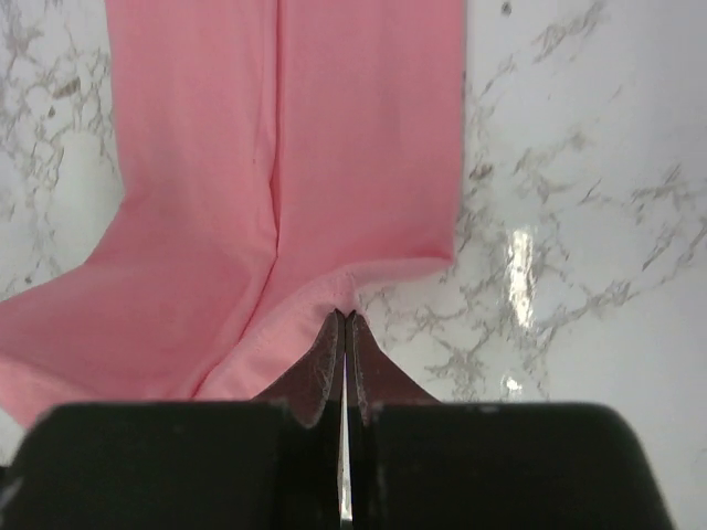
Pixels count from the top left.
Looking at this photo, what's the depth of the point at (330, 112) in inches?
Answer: approx. 9.7 inches
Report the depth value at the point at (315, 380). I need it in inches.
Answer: approx. 3.5 inches
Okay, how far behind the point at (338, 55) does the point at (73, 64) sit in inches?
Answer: approx. 1.9 inches
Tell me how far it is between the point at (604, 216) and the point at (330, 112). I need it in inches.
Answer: approx. 6.3 inches
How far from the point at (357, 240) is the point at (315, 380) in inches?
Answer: approx. 6.6 inches
